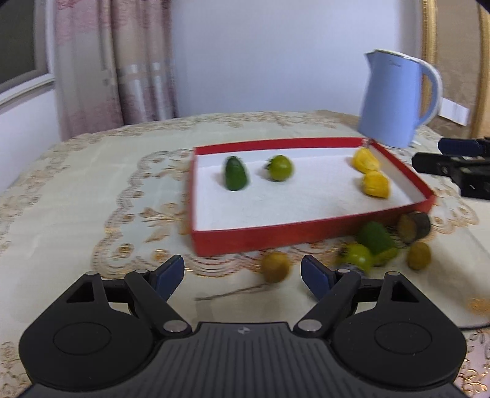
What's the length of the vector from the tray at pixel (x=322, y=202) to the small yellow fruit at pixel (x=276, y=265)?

13.1 centimeters.

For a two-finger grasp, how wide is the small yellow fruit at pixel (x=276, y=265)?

2.6 centimeters.

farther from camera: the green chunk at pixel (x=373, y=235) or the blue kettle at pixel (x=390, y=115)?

The blue kettle.

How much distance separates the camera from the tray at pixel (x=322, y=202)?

27.8 centimeters.

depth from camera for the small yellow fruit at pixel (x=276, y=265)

18.3 centimeters.

